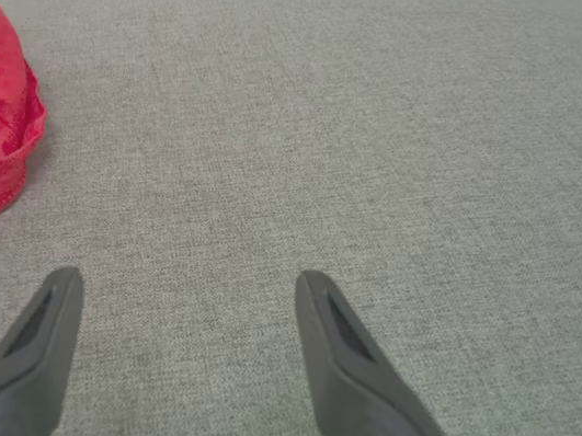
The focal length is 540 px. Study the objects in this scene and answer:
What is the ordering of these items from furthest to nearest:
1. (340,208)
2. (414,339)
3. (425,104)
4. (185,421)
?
(425,104) → (340,208) → (414,339) → (185,421)

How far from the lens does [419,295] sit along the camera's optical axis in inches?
6.99

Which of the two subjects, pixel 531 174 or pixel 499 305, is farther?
pixel 531 174

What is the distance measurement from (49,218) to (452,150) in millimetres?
157

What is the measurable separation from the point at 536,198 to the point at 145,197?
0.464 ft

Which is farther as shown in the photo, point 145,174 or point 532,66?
point 532,66

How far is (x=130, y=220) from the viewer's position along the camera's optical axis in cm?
18.3

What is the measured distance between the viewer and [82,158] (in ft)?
0.658

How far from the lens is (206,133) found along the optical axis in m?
0.219

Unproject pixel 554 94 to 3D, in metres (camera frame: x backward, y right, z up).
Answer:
(-0.264, 0.116, 0.056)

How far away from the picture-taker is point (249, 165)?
0.680 feet

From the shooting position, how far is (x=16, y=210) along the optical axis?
0.179 metres

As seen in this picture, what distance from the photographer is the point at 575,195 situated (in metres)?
0.217

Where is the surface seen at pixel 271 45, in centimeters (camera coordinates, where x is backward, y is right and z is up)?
(-27.2, -1.0, 8.7)

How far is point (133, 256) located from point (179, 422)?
0.183 ft

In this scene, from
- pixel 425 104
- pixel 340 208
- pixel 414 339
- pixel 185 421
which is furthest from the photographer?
pixel 425 104

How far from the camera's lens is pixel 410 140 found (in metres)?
0.228

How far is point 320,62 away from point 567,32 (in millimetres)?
144

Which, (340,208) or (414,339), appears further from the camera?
(340,208)

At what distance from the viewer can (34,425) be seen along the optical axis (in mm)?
76

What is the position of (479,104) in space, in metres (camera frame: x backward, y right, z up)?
(-0.251, 0.080, 0.050)

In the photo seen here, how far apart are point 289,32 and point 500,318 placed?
0.178m

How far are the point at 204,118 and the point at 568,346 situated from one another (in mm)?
148
